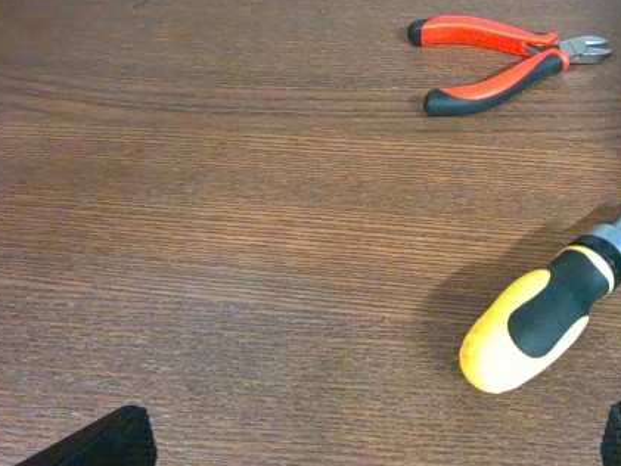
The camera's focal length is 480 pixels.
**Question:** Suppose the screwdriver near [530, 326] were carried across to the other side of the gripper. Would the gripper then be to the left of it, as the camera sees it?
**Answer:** no

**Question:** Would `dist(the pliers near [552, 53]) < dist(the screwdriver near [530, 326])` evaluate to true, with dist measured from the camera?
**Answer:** no

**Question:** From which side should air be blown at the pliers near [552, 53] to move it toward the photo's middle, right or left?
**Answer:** right

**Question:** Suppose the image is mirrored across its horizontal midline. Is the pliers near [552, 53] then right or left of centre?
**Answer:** right

